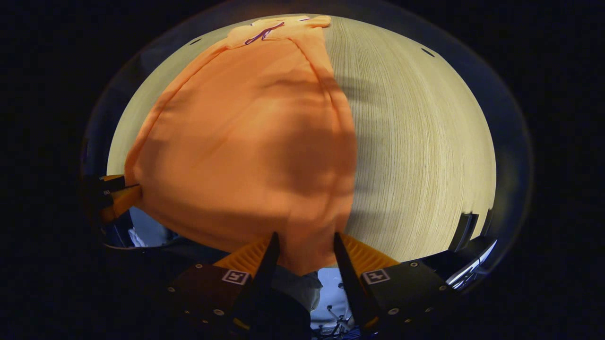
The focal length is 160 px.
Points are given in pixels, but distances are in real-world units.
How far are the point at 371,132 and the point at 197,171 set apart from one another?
7.72 inches

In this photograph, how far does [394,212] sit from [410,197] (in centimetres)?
2.9

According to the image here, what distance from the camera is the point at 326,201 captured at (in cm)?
13.6

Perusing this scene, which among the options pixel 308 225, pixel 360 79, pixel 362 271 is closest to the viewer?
pixel 362 271

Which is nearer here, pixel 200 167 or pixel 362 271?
pixel 362 271

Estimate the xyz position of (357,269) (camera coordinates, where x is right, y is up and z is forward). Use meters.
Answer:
(0.035, -0.070, 0.075)

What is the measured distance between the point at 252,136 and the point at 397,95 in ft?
0.64

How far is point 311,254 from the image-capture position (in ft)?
0.44

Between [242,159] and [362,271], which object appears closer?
[362,271]

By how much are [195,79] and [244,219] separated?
251 mm

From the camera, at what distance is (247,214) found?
0.14m

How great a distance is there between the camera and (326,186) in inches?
5.43

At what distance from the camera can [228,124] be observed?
0.14 meters

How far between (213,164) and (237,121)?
58 millimetres

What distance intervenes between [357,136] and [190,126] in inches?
7.79

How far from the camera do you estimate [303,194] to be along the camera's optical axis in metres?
0.14

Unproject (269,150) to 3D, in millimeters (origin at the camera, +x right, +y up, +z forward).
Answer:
(-33, 25, 141)

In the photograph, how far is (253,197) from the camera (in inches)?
5.39

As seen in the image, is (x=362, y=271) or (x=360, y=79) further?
(x=360, y=79)

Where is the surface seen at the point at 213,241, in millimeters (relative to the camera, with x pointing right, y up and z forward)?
(-104, -89, 138)

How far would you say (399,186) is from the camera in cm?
13.7

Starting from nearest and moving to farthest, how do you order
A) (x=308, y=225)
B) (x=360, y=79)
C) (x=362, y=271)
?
(x=362, y=271), (x=308, y=225), (x=360, y=79)

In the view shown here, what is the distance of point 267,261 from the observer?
9.3cm
